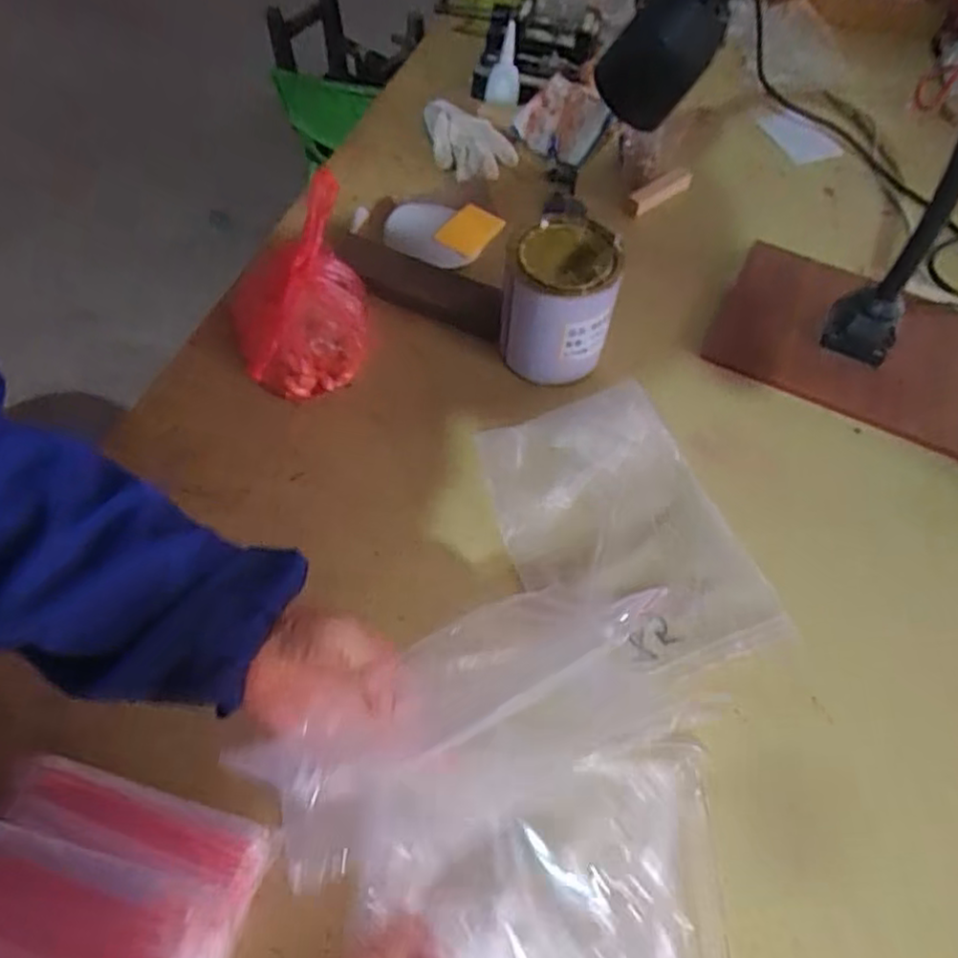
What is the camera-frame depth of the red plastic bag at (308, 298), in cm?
66.5
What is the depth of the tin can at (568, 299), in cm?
66.2
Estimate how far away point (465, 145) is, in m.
0.841
